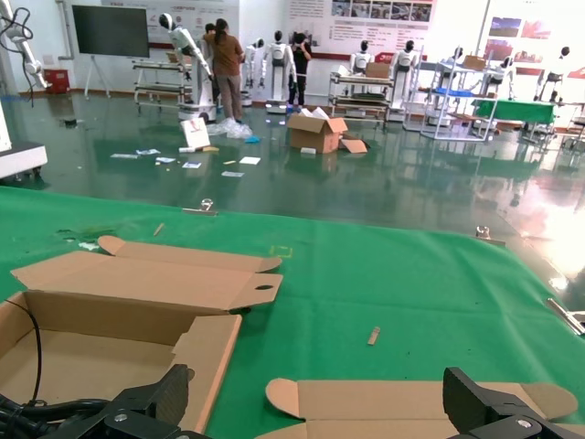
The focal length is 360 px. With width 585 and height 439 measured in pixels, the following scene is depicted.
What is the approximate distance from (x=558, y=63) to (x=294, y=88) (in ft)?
11.964

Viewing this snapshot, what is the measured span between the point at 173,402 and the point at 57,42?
6961 mm

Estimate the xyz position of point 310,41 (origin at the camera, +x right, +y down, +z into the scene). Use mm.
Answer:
(244, -2772, 5479)

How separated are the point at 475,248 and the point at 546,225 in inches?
101.05

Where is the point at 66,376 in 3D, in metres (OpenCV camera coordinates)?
(-0.231, 0.157, 0.359)

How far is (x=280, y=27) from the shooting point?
17.769 ft

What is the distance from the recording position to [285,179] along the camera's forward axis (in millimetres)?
3299

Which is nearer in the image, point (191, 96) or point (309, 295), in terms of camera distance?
point (309, 295)

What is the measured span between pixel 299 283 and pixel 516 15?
6053 millimetres

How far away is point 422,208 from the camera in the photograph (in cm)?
289.2

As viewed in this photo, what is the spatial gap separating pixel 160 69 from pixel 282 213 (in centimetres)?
398.8

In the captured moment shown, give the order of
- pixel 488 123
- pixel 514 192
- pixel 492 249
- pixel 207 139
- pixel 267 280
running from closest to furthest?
pixel 267 280 → pixel 492 249 → pixel 514 192 → pixel 207 139 → pixel 488 123

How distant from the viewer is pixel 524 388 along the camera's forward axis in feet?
1.258

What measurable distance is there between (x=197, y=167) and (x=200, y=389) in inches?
130.19

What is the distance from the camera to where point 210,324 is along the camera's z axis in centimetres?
37.8

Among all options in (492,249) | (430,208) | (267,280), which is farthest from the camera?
(430,208)

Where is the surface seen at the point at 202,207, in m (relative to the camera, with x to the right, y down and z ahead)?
(-0.200, -0.032, 0.781)

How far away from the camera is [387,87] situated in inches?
206.82

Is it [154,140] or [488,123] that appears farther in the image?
[488,123]

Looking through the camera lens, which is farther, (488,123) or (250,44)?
(250,44)

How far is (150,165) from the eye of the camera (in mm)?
3396

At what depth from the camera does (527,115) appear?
4.409m

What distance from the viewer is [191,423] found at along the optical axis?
273 mm
